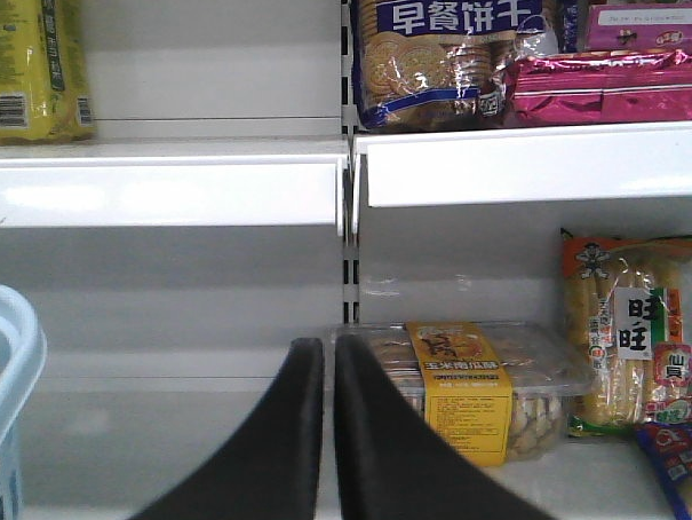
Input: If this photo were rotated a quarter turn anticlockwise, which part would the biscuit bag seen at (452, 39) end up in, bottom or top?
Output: Top.
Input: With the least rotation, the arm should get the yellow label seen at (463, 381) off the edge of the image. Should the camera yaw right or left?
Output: Left.
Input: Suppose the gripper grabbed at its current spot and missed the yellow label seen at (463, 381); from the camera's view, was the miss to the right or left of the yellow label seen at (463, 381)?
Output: Left.
